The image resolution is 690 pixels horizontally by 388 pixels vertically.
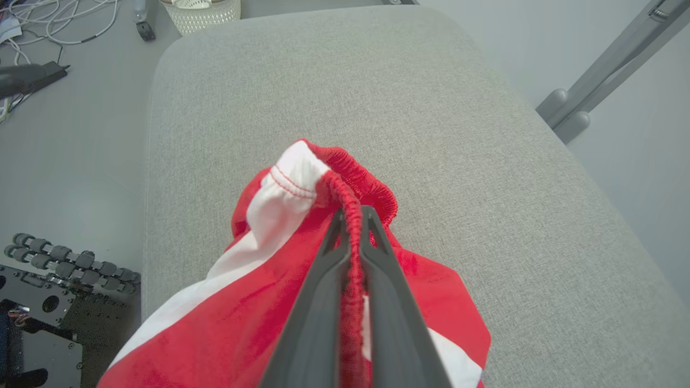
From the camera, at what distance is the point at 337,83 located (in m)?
0.31

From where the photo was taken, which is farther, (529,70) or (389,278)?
(529,70)

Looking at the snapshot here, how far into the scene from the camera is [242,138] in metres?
0.27

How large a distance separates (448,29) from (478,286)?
378 mm

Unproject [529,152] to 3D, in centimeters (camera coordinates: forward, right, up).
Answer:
(28.4, 20.0, 4.3)

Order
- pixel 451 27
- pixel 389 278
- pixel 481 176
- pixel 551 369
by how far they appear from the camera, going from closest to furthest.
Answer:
pixel 389 278 < pixel 551 369 < pixel 481 176 < pixel 451 27

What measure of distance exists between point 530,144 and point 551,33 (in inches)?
16.77

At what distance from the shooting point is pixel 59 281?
0.41m

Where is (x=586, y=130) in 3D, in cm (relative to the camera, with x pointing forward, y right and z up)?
(52.1, 48.9, 12.5)

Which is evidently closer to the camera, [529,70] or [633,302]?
[633,302]

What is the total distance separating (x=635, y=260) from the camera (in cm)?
23.9

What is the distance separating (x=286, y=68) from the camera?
32.1cm

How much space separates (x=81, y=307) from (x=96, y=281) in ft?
0.13

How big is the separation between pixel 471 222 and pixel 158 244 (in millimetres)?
282

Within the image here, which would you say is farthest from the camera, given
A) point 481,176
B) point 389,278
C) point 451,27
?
point 451,27

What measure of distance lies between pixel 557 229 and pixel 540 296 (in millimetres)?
71

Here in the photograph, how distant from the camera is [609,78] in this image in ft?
1.50

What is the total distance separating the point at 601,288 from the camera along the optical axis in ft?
0.71

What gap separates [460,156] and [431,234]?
0.09 metres

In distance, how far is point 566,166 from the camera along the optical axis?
0.28m

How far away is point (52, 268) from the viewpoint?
1.189 feet

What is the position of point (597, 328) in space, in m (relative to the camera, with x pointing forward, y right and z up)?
(0.198, 0.198, -0.107)

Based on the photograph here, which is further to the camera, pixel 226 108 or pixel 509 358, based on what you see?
pixel 226 108
